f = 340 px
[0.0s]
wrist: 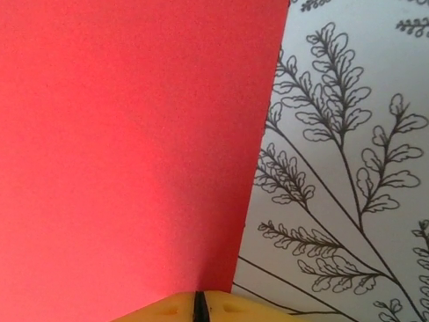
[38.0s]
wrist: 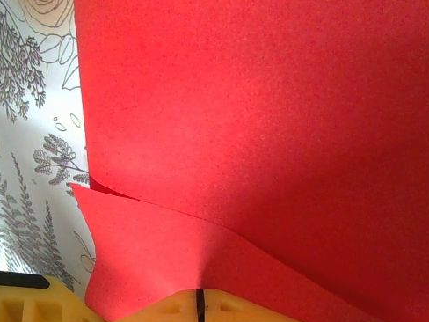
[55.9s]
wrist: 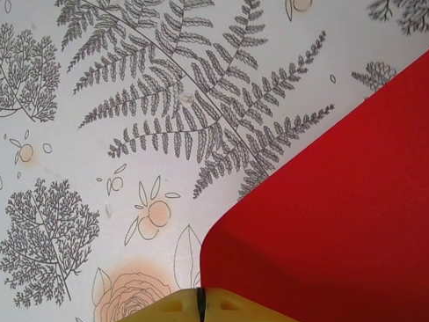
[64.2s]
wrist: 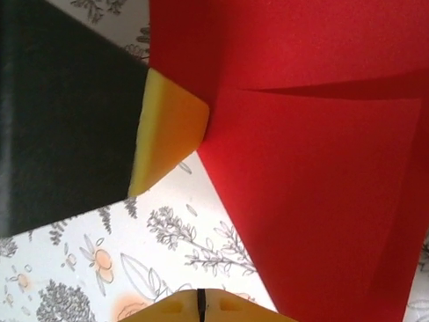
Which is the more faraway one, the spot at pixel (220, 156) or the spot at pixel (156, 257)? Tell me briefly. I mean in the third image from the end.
The spot at pixel (156, 257) sits farther back.
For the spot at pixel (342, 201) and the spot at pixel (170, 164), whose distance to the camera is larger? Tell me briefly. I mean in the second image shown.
The more distant is the spot at pixel (170, 164).
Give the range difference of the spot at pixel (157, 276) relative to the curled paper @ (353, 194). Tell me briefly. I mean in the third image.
Just about 27 millimeters.
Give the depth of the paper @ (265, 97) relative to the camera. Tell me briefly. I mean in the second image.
The paper @ (265, 97) sits about 65 millimeters away.
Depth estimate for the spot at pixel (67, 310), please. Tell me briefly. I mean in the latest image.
Its depth is about 188 millimeters.
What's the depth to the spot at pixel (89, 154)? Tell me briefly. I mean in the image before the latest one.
It's about 156 millimeters away.
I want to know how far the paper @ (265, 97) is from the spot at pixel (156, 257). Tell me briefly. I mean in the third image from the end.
~57 millimeters
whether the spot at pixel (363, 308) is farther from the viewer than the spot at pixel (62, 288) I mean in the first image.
no
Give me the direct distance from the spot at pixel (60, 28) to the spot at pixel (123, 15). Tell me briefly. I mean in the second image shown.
I'd say 29 millimeters.
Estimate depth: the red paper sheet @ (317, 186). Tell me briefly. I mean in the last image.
Looks like 109 millimeters.
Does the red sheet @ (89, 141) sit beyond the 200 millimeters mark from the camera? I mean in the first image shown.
no
